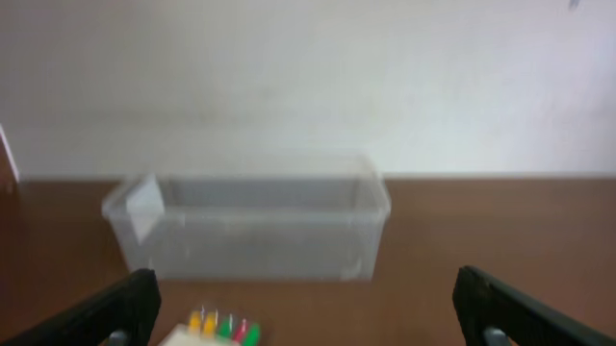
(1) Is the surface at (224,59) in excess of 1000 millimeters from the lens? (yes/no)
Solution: no
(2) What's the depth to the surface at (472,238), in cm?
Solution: 45.9
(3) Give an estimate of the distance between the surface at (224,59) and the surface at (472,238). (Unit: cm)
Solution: 50.6
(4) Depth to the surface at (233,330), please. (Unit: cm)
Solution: 28.9
